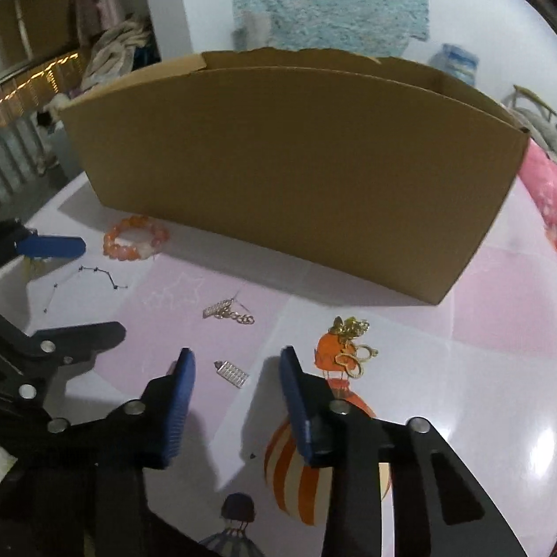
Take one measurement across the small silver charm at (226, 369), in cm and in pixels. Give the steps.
Real span ≈ 1.9 cm
Endpoints: (214, 361), (245, 382)
Apparent span = √((245 - 214)² + (382 - 361)²) = 37 px
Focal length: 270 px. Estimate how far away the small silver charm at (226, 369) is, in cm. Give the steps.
Distance = focal length · real span / apparent span = 270 · 1.9 / 37 = 13.9 cm
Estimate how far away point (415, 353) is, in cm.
11.8
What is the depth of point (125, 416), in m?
0.072
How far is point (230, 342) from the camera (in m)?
0.138
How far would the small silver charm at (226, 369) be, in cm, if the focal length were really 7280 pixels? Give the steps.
Distance = focal length · real span / apparent span = 7280 · 1.9 / 37 = 373.8 cm
